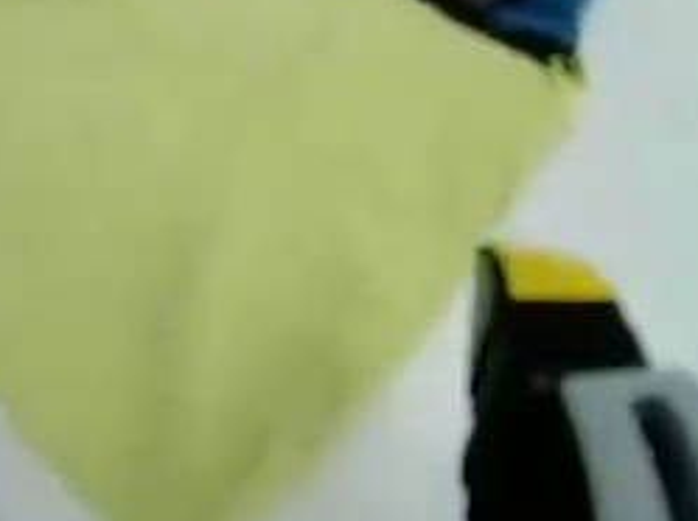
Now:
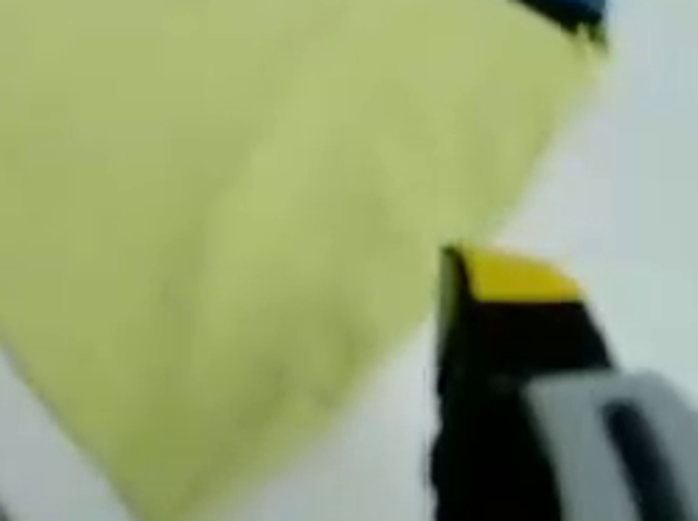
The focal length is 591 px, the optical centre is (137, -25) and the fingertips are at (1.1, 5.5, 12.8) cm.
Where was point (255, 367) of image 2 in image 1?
[240, 414]
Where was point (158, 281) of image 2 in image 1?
[142, 336]
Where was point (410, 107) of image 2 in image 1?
[380, 155]
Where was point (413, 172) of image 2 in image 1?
[384, 218]
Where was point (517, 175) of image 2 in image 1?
[490, 217]
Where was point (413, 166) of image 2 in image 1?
[385, 213]
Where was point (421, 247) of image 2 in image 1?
[396, 293]
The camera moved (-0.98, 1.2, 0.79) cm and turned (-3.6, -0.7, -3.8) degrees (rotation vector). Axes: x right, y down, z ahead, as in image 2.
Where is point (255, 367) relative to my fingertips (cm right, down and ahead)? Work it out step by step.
Match in image 1: (240, 414)
Lens distortion: too large to triangulate
Estimated depth: about 13.4 cm
Right of the camera: about 3.2 cm
Down from the camera: about 10.7 cm
Offset = (right, down, depth) - fingertips = (3.2, 10.7, 13.4) - (1.1, 5.5, 12.8) = (2.1, 5.2, 0.6) cm
Would closing now pinch that exact spot? no
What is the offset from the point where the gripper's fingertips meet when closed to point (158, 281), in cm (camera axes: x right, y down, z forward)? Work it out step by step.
Match in image 1: (142, 336)
Lens distortion: too large to triangulate
Estimated depth: about 15.8 cm
Right of the camera: about 0.6 cm
Down from the camera: about 9.0 cm
Offset = (right, down, depth) - fingertips = (0.6, 9.0, 15.8) - (1.1, 5.5, 12.8) = (-0.5, 3.5, 3.0) cm
Would closing now pinch that exact spot? no
